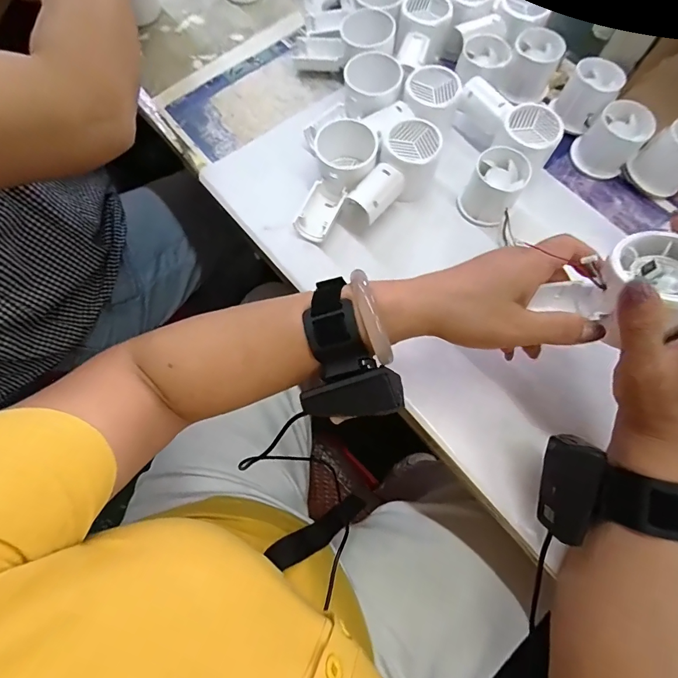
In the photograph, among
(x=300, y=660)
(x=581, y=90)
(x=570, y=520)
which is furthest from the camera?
(x=581, y=90)

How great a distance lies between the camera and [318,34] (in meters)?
0.46

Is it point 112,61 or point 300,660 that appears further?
point 112,61

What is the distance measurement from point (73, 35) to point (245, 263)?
1.367 feet

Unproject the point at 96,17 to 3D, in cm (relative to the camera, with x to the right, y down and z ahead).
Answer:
(-20.1, -26.7, 32.0)

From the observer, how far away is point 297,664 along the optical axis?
20.3 cm

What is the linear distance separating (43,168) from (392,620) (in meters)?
0.53

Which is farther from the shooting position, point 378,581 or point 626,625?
point 378,581

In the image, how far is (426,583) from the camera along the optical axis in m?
0.40

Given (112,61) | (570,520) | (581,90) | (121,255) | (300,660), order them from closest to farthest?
(300,660), (570,520), (112,61), (581,90), (121,255)

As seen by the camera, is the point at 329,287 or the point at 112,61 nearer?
the point at 329,287

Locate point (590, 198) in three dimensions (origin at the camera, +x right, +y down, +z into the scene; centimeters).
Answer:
(26.4, -14.8, 40.6)

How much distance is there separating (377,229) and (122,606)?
342 millimetres

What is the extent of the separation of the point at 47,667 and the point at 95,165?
1.137 ft

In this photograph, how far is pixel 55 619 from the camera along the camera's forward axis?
14.9 cm

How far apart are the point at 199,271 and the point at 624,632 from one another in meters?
0.64

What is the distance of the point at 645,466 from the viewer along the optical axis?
0.25 m

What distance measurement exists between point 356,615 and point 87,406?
0.31m

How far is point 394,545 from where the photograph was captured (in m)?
0.44

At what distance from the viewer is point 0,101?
271mm

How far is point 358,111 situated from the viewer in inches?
16.03

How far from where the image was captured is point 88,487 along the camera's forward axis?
0.651ft

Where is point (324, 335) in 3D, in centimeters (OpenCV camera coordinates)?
(-1.0, -0.3, 25.8)
